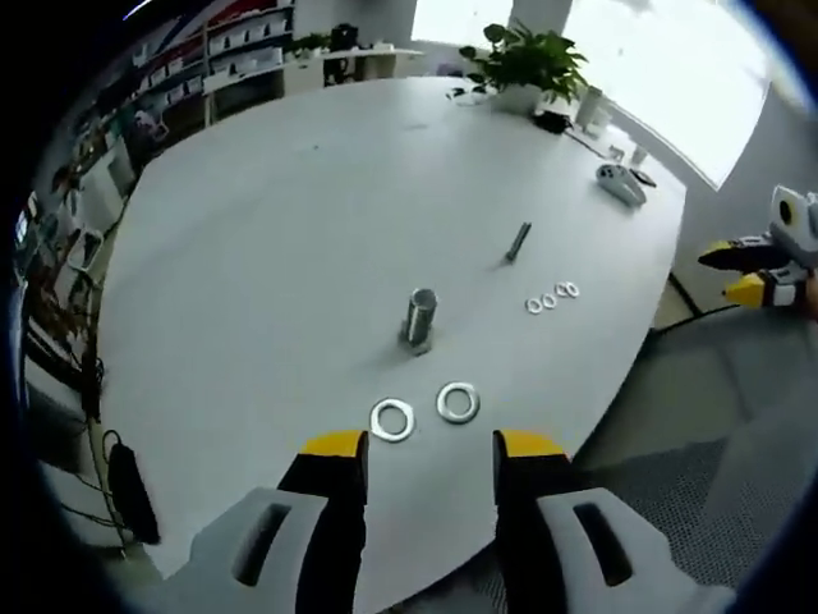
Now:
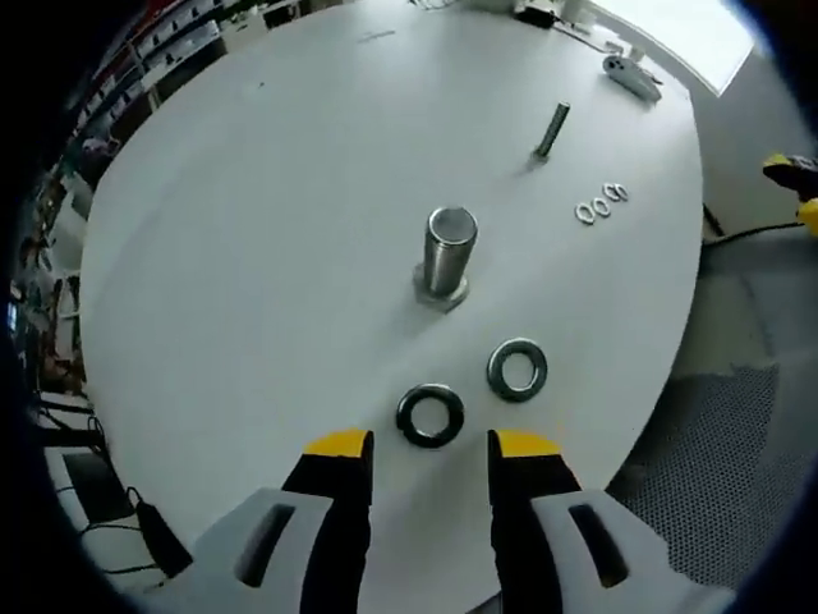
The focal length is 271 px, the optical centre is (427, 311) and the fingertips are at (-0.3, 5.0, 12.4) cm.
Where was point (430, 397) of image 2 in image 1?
[393, 409]
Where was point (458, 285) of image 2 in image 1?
[425, 339]
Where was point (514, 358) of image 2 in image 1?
[455, 394]
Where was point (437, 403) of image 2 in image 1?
[398, 413]
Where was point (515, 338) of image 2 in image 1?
[460, 381]
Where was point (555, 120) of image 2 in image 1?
[520, 234]
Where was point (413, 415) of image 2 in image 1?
[380, 419]
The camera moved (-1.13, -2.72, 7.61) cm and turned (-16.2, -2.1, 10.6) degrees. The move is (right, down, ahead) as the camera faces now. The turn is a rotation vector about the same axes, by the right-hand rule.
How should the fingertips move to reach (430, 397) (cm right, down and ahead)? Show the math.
Same point in image 1: (393, 409)
Lens distortion: small
With the camera's turn undone = (393, 409) rotated by (16.2, 2.1, -10.6) degrees = (415, 332)
Disparity in y = 332 - 397 = -65 px
Pixels from centre = 332 - 311 = 21 px
Depth = (focal length * move down - pixels from centre * move ahead) / disparity = (271 * (-2.72) - 21 * 7.61) / (-65) = (-737.12 - 159.81) / (-65) = -896.93 / (-65) = 13.8 cm
Right of the camera ≈ 0.2 cm
Down from the camera ≈ 4.6 cm
Offset = (right, down, depth) - fingertips = (0.2, 4.6, 13.8) - (-0.3, 5.0, 12.4) = (0.5, -0.4, 1.4) cm
Between the fingers? maybe
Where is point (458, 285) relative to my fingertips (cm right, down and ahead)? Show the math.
Same point in image 1: (425, 339)
Lens distortion: small
With the camera's turn undone = (425, 339) rotated by (16.2, 2.1, -10.6) degrees = (433, 261)
Disparity in x = 433 - 458 = -25 px
Pixels from centre = 433 - 427 = 6 px
Depth = (focal length * move right - pixels from centre * move ahead) / disparity = (271 * (-1.13) - 6 * 7.61) / (-25) = (-306.23 - 45.66) / (-25) = -351.89 / (-25) = 14.1 cm
Right of the camera = (x - centre x) * depth / focal length = (458 - 427) * 14.1 / 271 = 1.6 cm
Down from the camera = (y - centre y) * depth / focal length = (285 - 311) * 14.1 / 271 = -1.4 cm
Offset = (right, down, depth) - fingertips = (1.6, -1.4, 14.1) - (-0.3, 5.0, 12.4) = (1.9, -6.4, 1.7) cm
Between the fingers? no
